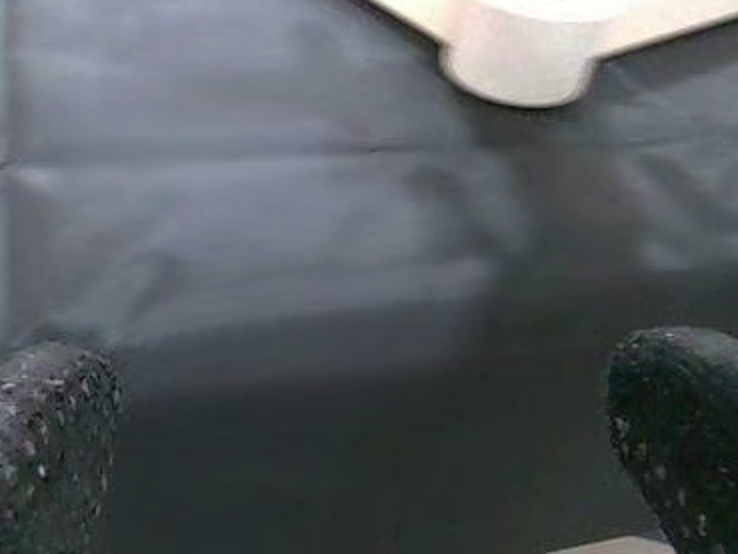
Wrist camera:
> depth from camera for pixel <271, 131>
27cm.
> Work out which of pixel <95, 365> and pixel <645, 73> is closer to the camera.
Pixel <95, 365>.
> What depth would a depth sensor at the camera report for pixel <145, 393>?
18cm.
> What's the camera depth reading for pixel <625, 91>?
31cm.
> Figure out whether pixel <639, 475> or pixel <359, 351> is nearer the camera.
Pixel <639, 475>.
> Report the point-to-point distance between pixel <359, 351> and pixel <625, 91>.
17cm.
